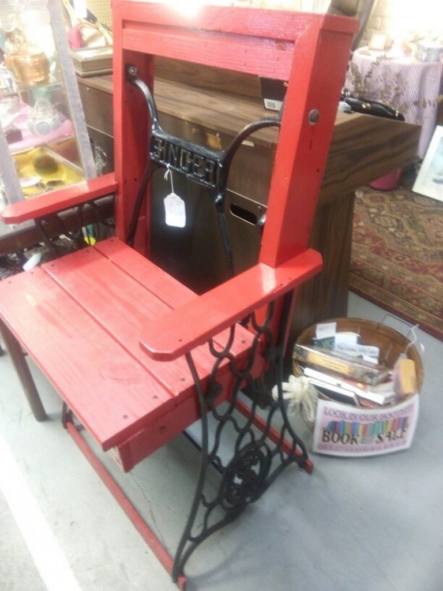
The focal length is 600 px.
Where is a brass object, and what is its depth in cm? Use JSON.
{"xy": [29, 67], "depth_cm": 168.7}
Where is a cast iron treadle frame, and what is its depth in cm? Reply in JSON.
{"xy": [241, 437], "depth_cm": 138.9}
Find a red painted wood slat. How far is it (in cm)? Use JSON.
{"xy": [130, 310], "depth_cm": 149.2}
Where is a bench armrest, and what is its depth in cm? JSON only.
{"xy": [225, 305], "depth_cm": 123.0}
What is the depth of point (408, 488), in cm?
165.7
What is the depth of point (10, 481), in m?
1.685
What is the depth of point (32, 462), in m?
1.728
